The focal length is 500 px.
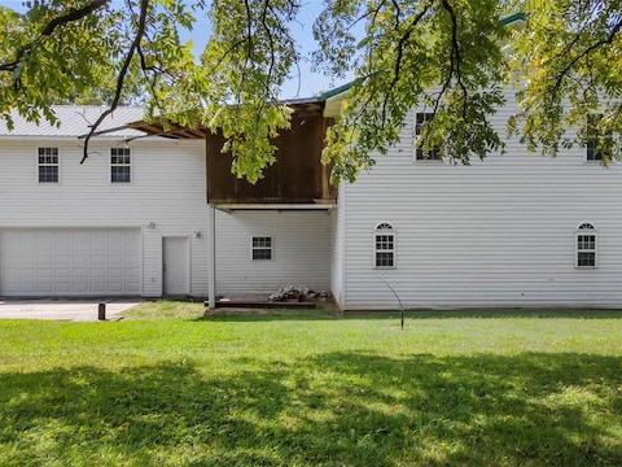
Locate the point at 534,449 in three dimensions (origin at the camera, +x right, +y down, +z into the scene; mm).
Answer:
(1563, 1507, 3449)

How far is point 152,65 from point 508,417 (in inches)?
261

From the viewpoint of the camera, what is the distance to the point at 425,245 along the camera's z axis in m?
12.9

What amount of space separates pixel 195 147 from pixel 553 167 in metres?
10.9

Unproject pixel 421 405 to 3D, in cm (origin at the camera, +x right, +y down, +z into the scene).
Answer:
(96, 149, 432)

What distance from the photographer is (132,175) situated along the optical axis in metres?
16.6

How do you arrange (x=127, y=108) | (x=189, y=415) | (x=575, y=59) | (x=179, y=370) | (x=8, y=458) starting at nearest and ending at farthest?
(x=8, y=458)
(x=189, y=415)
(x=179, y=370)
(x=575, y=59)
(x=127, y=108)

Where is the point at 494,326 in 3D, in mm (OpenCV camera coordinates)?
(3653, 1843, 9849)

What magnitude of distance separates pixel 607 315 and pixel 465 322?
13.2 feet

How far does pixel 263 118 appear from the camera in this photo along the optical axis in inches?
301

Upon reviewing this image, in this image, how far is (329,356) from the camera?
643 cm

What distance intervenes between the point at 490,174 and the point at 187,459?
11.4 meters

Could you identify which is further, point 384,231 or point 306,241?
point 306,241

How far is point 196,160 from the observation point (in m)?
16.6

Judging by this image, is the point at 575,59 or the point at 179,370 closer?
the point at 179,370

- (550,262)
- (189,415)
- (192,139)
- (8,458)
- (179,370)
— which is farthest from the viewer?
(192,139)

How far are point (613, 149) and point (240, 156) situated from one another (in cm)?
631

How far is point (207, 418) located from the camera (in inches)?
159

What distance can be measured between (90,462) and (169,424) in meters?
0.68

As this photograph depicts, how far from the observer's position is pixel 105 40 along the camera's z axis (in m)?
6.93

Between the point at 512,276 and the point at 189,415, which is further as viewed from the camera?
the point at 512,276

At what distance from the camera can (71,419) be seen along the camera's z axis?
158 inches

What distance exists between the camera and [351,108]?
23.1 feet
